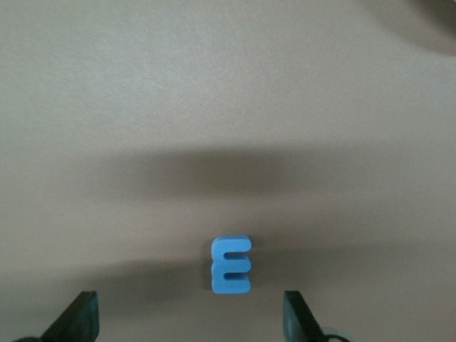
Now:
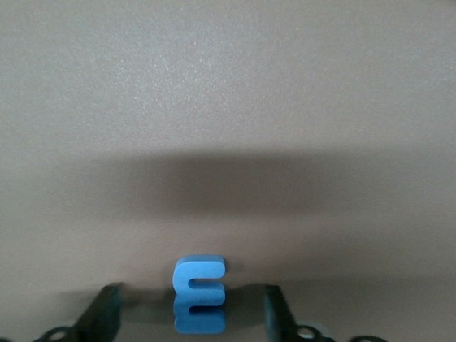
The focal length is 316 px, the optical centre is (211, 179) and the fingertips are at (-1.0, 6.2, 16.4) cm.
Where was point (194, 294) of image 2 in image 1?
[227, 264]
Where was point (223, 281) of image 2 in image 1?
[249, 254]
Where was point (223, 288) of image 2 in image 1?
[249, 260]
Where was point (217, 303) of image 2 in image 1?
[245, 270]
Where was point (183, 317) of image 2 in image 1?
[219, 281]
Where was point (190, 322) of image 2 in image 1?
[225, 284]
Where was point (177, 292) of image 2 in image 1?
[215, 261]
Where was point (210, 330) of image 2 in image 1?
[240, 290]
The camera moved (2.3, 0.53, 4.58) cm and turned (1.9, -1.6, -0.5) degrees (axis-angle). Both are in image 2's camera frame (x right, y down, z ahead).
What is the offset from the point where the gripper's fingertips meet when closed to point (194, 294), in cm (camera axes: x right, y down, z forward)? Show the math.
In image 1: (227, 264)
Lens distortion: small
Without the rotation = (227, 264) rotated by (-1.9, 1.6, 0.5) degrees = (235, 276)
Shift in x = 235 - 194 = 41 px
Pixels from centre = 235 - 211 = 24 px
Depth = (focal length · move right - pixels from centre · move ahead) / shift = (316 · 2.3 - 24 · 4.58) / 41 = (726.8 - 109.92) / 41 = 616.88 / 41 = 15.0 cm
Right of the camera = (x - centre x) · depth / focal length = (194 - 211) · 15.0 / 316 = -0.8 cm
Down from the camera = (y - centre y) · depth / focal length = (294 - 179) · 15.0 / 316 = 5.5 cm
Offset = (right, down, depth) - fingertips = (-0.8, 5.5, 15.0) - (-1.0, 6.2, 16.4) = (0.2, -0.7, -1.4) cm
Is that point where the fingertips would close? yes
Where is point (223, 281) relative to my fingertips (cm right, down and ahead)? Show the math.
In image 1: (249, 254)
Lens distortion: small
Without the rotation = (249, 254) rotated by (-1.9, 1.6, 0.5) degrees = (258, 266)
Shift in x = 258 - 223 = 35 px
Pixels from centre = 258 - 211 = 47 px
Depth = (focal length · move right - pixels from centre · move ahead) / shift = (316 · 2.3 - 47 · 4.58) / 35 = (726.8 - 215.26) / 35 = 511.54 / 35 = 14.6 cm
Right of the camera = (x - centre x) · depth / focal length = (223 - 211) · 14.6 / 316 = 0.6 cm
Down from the camera = (y - centre y) · depth / focal length = (281 - 179) · 14.6 / 316 = 4.7 cm
Offset = (right, down, depth) - fingertips = (0.6, 4.7, 14.6) - (-1.0, 6.2, 16.4) = (1.6, -1.5, -1.8) cm
Is that point where the fingertips would close? maybe
